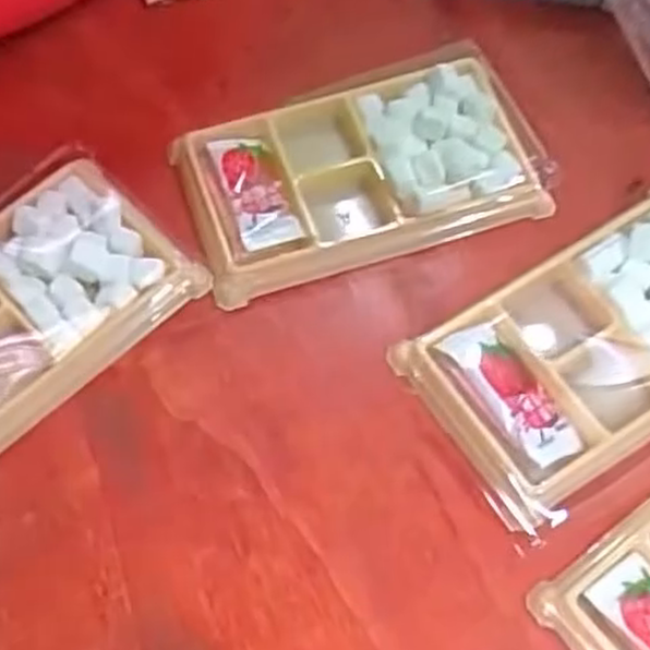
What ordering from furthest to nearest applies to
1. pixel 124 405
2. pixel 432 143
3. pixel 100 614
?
pixel 432 143
pixel 124 405
pixel 100 614

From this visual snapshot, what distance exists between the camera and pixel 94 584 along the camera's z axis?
27.0 centimetres

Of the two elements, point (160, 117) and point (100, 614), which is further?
point (160, 117)

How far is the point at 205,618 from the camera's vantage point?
266 mm

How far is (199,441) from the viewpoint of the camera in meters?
0.292

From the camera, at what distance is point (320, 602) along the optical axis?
269 millimetres

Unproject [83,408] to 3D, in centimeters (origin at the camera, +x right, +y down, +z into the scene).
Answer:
(-8.8, 3.1, 29.8)

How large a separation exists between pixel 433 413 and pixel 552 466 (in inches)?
1.71

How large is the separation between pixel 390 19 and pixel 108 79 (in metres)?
0.122

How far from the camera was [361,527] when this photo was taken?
10.98 inches

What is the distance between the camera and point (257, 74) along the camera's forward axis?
0.360 metres

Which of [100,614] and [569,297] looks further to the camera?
[569,297]

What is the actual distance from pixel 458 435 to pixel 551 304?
0.060m

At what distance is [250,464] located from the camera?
28.8 cm

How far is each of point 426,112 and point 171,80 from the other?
10.8cm

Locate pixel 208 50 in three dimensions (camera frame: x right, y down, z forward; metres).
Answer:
(-0.049, -0.114, 0.361)

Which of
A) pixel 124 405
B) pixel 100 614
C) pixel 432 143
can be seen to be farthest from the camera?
pixel 432 143

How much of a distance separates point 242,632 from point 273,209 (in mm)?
155

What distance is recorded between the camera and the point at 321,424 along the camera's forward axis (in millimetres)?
294

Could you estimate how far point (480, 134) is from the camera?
33.5 centimetres

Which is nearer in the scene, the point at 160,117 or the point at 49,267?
the point at 49,267

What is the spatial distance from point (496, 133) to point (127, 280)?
154 mm

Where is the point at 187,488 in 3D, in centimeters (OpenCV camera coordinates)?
(-4.8, 5.7, 28.5)
